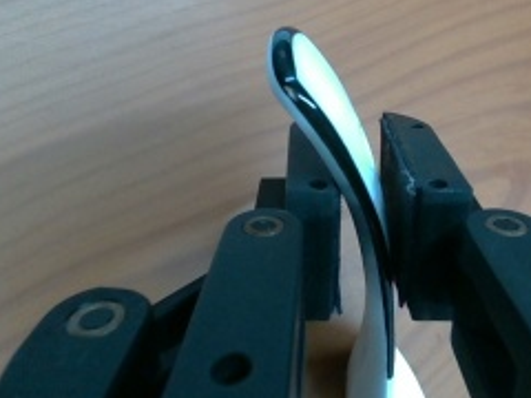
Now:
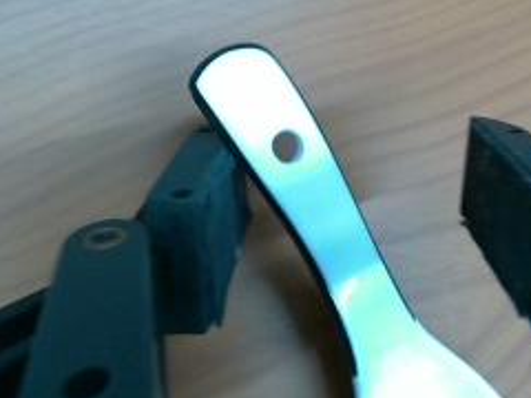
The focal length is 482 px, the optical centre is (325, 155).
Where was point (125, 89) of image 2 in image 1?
[8, 101]
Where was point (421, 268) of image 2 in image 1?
hidden
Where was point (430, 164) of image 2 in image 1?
hidden
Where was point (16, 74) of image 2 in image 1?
out of view
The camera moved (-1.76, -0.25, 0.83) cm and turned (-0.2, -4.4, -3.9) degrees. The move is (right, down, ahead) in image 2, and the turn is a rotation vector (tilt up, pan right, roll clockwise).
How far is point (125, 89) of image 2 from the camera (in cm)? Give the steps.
In image 1: (8, 101)
Lens distortion: small
Corrected for the turn = (8, 101) rotated by (0.2, 4.4, 3.9) degrees = (63, 83)
Shift in x = 63 - 125 = -62 px
Pixels from centre = 63 - 325 = -262 px
Depth = (focal length · move right - pixels from centre · move ahead) / shift = (482 · (-1.76) - (-262) · 0.83) / (-62) = (-848.32 - (-217.46)) / (-62) = -630.86 / (-62) = 10.2 cm
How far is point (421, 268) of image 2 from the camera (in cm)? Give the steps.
In image 1: hidden, so can't triangulate
Depth by eye ≈ 12.7 cm
